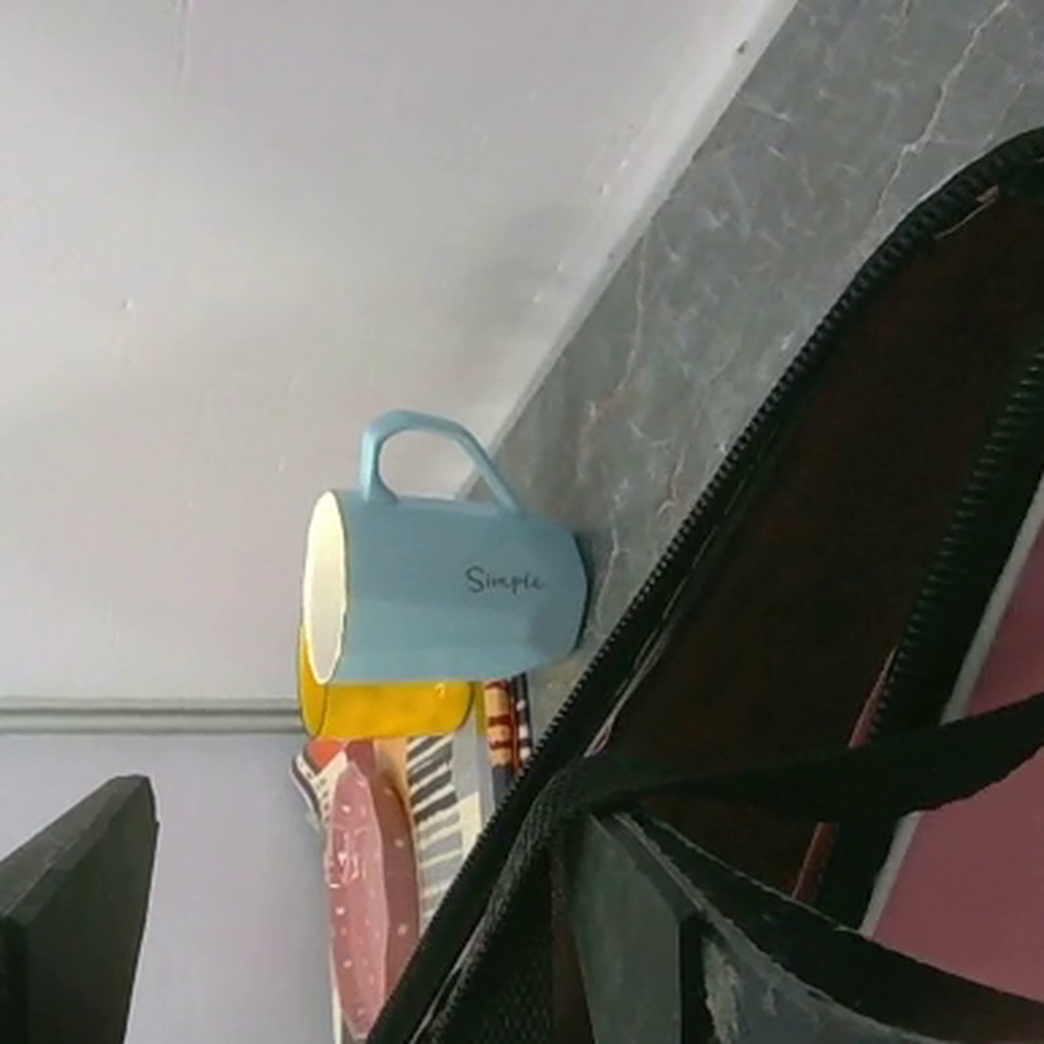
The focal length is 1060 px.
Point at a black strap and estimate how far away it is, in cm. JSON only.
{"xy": [861, 785], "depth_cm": 13.2}
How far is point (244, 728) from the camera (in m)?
1.076
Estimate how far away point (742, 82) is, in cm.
34.9
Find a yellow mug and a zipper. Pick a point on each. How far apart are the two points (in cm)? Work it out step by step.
Yellow mug: at (393, 709), depth ≈ 58.0 cm
Zipper: at (1002, 488), depth ≈ 12.3 cm
Offset in the image plane ≈ 8.1 cm
Depth offset = 58.0 - 12.3 = 45.7 cm
Straight-line distance = sqrt(offset in the image plane^2 + depth offset^2) = sqrt(8.1^2 + 45.7^2) = 46.4 cm
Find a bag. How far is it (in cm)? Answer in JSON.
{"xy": [807, 985], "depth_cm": 7.6}
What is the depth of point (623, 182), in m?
0.431
